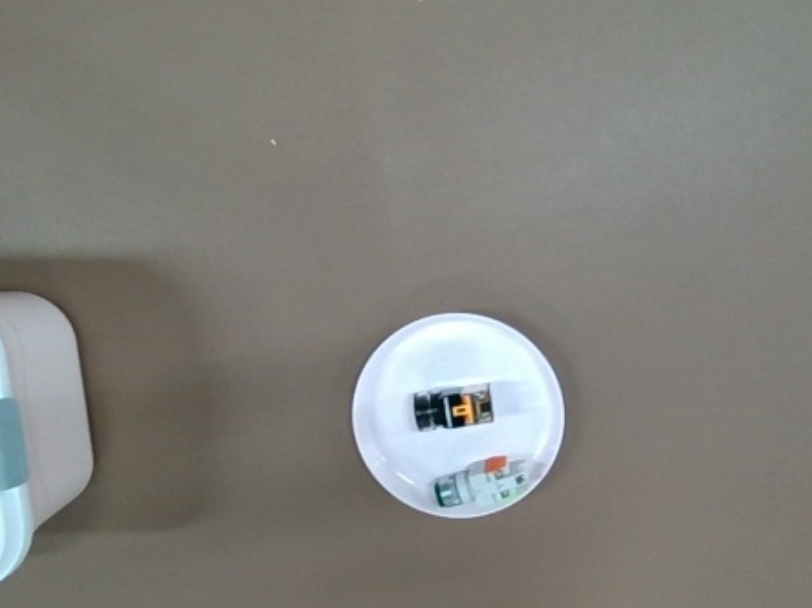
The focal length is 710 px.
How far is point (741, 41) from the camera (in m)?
0.559
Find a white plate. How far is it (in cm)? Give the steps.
Location: (451, 348)
Opposite edges: (386, 488), (531, 343)
Span in pixels = √((531 - 386)² + (488 - 343)²) = 205 px
Actual span ≈ 18.1 cm
Distance = focal length · actual span / span in pixels = 710 · 18.1 / 205 = 62.7 cm
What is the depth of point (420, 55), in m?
0.571
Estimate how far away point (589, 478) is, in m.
0.644
